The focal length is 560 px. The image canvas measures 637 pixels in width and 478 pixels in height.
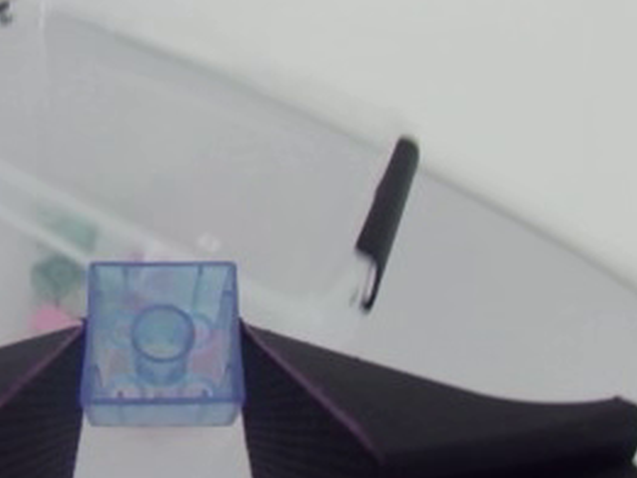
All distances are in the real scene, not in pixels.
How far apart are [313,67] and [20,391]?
2.029 ft

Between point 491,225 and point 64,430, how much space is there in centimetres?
56.3

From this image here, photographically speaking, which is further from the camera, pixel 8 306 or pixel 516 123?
pixel 516 123

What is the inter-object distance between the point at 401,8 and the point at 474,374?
1.216ft

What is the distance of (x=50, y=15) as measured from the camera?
33.7 cm

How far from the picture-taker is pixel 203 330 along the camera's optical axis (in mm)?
102

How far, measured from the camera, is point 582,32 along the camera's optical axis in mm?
489

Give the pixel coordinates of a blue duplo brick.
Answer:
(162, 342)

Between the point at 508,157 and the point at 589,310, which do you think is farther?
the point at 508,157

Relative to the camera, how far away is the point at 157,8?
0.669 metres

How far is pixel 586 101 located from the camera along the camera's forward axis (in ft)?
1.720

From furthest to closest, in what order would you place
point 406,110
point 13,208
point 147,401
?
1. point 406,110
2. point 13,208
3. point 147,401

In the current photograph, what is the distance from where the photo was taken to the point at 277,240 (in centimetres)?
48.1

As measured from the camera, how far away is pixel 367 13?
1.874 feet

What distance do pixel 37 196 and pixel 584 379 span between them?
0.462m

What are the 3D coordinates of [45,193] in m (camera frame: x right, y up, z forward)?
(-0.099, 0.016, 0.185)

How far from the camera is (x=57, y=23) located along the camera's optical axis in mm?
341

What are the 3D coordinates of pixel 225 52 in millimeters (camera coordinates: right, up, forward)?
(-111, 236, 669)
